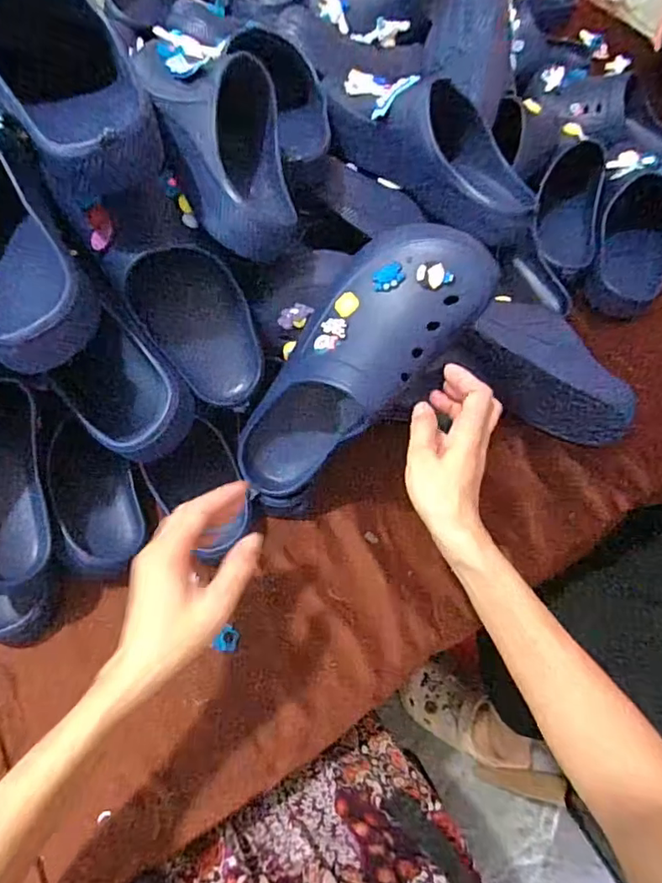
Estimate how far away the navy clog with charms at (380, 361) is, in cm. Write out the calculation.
Opposite edges: (474, 238), (241, 476)
True span ~ 30.1 cm
Span in the image = sqrt((474 - 241)**2 + (476 - 238)**2) = 333 px
Focal length ~ 550 px
Distance from the camera = focal length * true span / span in the image = 550 * 30.1 / 333 = 49.7 cm
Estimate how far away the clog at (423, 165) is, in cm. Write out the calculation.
Opposite edges: (327, 86), (529, 226)
True span ~ 25.9 cm
Span in the image = sqrt((529 - 327)**2 + (226 - 86)**2) = 246 px
Distance from the camera = focal length * true span / span in the image = 550 * 25.9 / 246 = 57.9 cm
